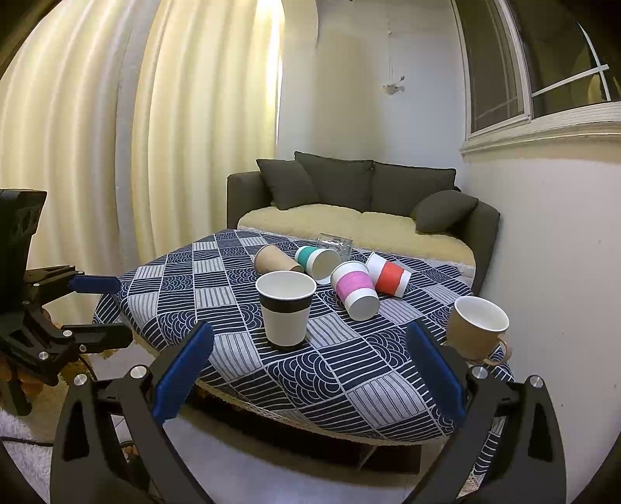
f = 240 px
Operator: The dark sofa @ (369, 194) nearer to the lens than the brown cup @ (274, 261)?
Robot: No
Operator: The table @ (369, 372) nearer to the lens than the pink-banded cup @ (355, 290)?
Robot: Yes
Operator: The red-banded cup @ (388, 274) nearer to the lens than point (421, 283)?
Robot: Yes
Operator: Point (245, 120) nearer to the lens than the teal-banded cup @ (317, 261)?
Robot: No
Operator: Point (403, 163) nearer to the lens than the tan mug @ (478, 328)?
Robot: No
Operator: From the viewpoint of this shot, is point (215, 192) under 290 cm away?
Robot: Yes
